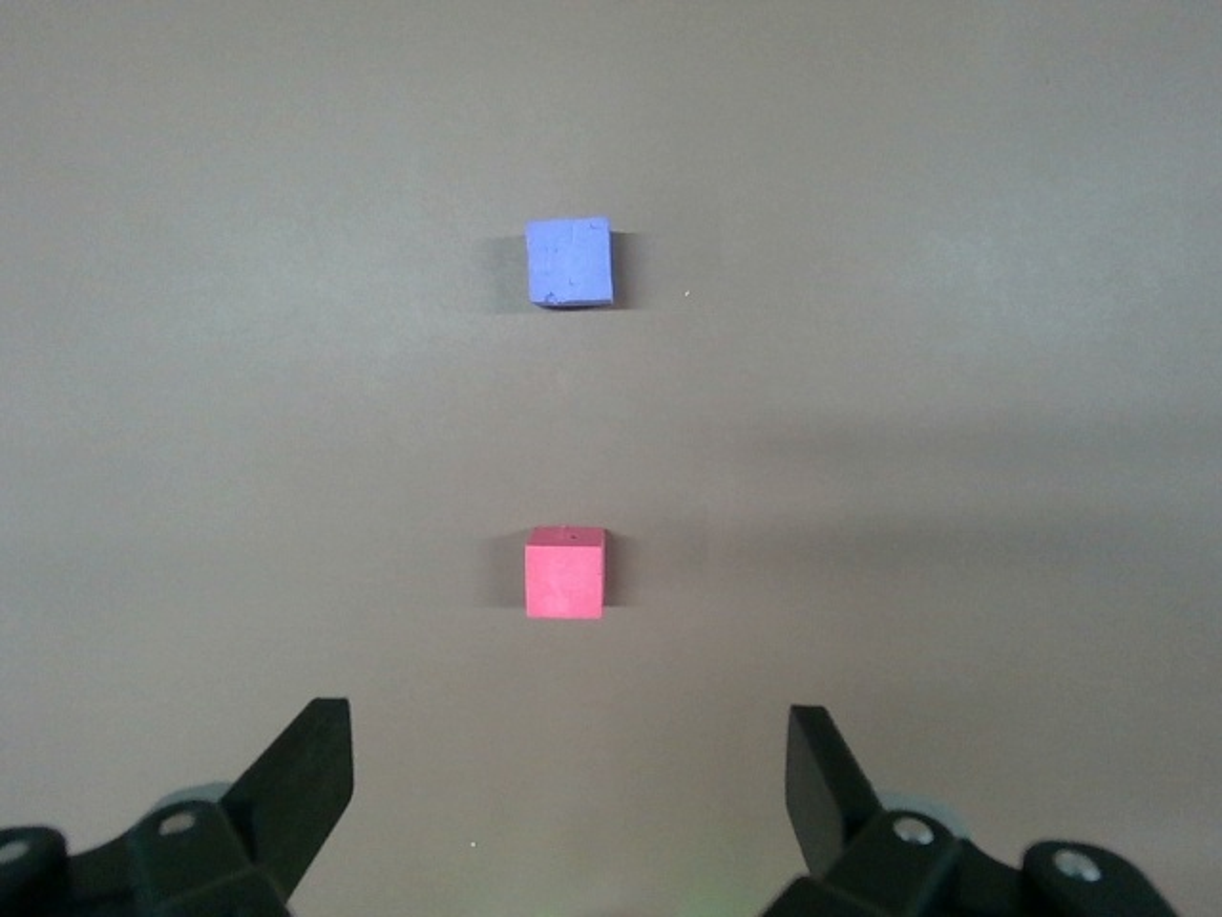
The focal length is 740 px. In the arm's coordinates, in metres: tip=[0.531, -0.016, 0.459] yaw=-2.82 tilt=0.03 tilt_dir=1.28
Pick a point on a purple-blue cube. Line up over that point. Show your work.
Purple-blue cube: pixel (573, 264)
Where the gripper would land: (615, 477)
Error right in the image ≈ -0.026 m
Error up in the image ≈ 0.166 m
Image right, in the arm's axes = (cos(yaw), sin(yaw)) = (cos(-2.82), sin(-2.82)) = (-0.949, -0.316)
Image up, in the arm's axes = (-sin(yaw), cos(yaw)) = (0.316, -0.949)
Move = error right * image right + error up * image up = -0.026 * (-0.949, -0.316) + 0.166 * (0.316, -0.949) = (0.077, -0.149) m
Target = tip + move = (0.531, -0.016) + (0.077, -0.149) = (0.608, -0.165) m
Length of the move = sqrt(0.077^2 + (-0.149)^2) = 0.168 m
Already lined up (within 0.02 m)? 0.168 >= 0.02, so no
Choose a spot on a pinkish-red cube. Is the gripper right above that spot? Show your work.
Pinkish-red cube: pixel (566, 574)
Where the gripper would land: (615, 477)
Error right in the image ≈ -0.040 m
Error up in the image ≈ -0.068 m
Image right, in the arm's axes = (cos(yaw), sin(yaw)) = (cos(-2.82), sin(-2.82)) = (-0.949, -0.316)
Image up, in the arm's axes = (-sin(yaw), cos(yaw)) = (0.316, -0.949)
Move = error right * image right + error up * image up = -0.040 * (-0.949, -0.316) + (-0.068) * (0.316, -0.949) = (0.016, 0.077) m
Target = tip + move = (0.531, -0.016) + (0.016, 0.077) = (0.547, 0.061) m
Length of the move = sqrt(0.016^2 + 0.077^2) = 0.079 m
Lined up (within 0.02 m)? 0.079 >= 0.02, so no
